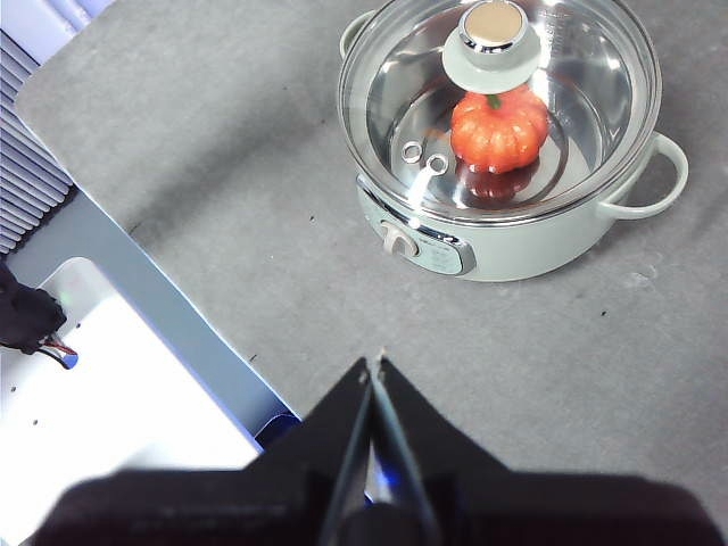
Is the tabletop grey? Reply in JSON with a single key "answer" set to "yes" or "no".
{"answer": "yes"}
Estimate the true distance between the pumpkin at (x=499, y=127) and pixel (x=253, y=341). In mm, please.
304 mm
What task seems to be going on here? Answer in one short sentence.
The gripper seems to be approaching a covered pot with a toy-like pumpkin inside, perhaps to open it or take the pumpkin out.
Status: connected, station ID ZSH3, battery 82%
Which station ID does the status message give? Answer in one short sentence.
The station ID is ZSH3.
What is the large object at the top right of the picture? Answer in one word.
Pot
